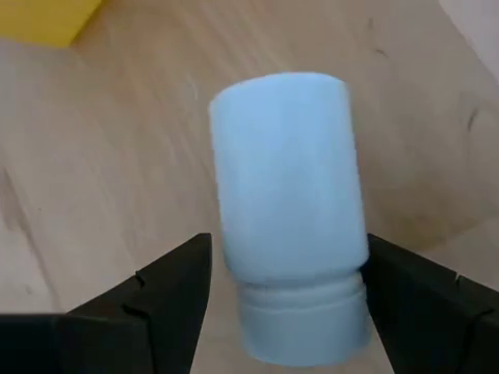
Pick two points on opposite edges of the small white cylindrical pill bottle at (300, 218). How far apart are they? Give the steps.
True span ≈ 3.6 cm
Endpoints: (222, 229), (363, 211)
Span in the image = sqrt((363 - 222)^2 + (229 - 211)^2) = 142 px
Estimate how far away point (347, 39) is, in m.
0.107
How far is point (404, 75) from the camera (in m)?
0.101
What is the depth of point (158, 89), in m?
0.131
